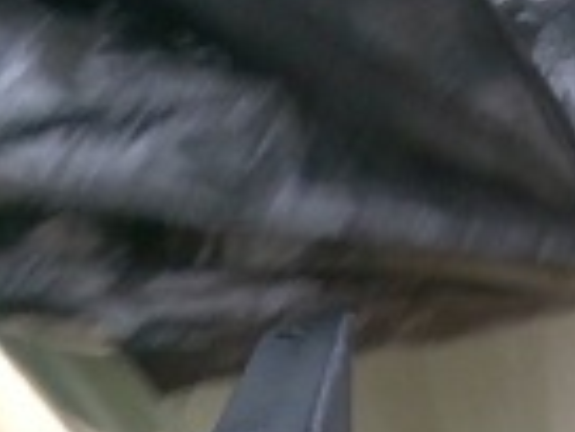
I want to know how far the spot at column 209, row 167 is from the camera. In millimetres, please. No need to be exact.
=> 133
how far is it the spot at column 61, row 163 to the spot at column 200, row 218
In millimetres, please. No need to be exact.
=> 20
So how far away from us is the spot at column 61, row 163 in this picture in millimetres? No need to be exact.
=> 132
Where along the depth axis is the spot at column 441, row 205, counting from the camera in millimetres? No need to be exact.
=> 135
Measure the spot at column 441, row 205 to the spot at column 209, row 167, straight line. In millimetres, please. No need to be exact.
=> 34
